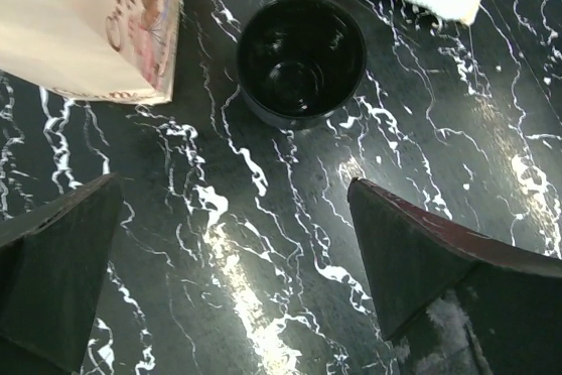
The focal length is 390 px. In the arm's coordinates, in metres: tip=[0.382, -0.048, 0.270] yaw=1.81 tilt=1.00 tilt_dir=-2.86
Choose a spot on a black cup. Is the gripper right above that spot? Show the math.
Black cup: at (302, 47)
Going straight down, the gripper lands at: (255, 188)
Offset right in the picture ≈ 0.041 m
Offset up in the picture ≈ 0.120 m
Picture right, in the arm's axes = (cos(yaw), sin(yaw)) = (cos(1.81), sin(1.81)) = (-0.237, 0.972)
Picture up, in the arm's axes = (-sin(yaw), cos(yaw)) = (-0.972, -0.237)
Move = offset right × picture right + offset up × picture up = 0.041 × (-0.237, 0.972) + 0.120 × (-0.972, -0.237) = (-0.126, 0.011) m
Target = tip + move = (0.382, -0.048) + (-0.126, 0.011) = (0.256, -0.037) m
Length of the move = √((-0.126)² + 0.011²) = 0.126 m
Lined up (within 0.02 m)? 0.126 ≥ 0.02, so no
